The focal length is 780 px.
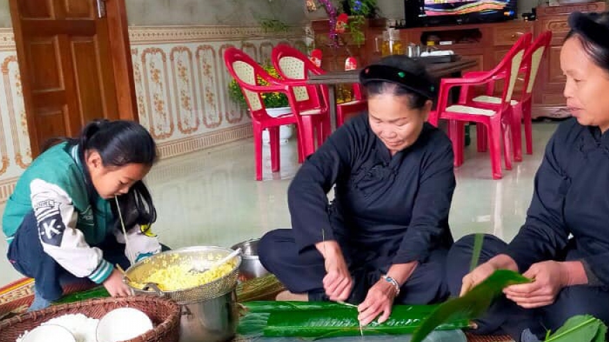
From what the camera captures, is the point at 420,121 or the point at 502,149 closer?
the point at 420,121

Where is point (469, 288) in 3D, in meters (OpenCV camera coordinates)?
(0.34, 0.24, 1.58)

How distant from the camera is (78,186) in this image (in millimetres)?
2345

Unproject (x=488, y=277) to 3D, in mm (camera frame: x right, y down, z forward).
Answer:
(337, 194, 1404)

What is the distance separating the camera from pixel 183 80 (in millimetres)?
6517

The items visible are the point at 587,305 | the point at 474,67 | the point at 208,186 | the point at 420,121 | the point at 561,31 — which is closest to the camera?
the point at 587,305

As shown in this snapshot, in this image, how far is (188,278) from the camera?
217cm

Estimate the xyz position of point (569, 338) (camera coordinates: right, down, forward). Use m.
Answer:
(0.46, 0.29, 1.31)

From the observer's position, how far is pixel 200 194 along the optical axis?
4680 mm

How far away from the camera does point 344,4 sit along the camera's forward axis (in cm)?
741

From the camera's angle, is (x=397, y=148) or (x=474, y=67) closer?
(x=397, y=148)

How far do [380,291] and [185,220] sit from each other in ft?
7.07

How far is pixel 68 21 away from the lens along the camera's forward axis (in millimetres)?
5429

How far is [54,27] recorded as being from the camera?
5.30 m

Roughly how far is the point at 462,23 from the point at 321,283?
552 centimetres

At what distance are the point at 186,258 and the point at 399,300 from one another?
0.63 meters

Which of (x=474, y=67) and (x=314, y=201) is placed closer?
(x=314, y=201)

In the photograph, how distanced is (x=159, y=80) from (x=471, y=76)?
100 inches

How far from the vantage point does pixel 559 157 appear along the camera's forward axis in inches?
76.5

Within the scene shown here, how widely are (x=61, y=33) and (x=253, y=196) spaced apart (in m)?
1.86

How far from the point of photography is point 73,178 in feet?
7.64

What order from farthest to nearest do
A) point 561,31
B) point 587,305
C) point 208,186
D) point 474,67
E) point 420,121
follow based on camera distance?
point 561,31 → point 474,67 → point 208,186 → point 420,121 → point 587,305

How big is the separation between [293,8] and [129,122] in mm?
6000
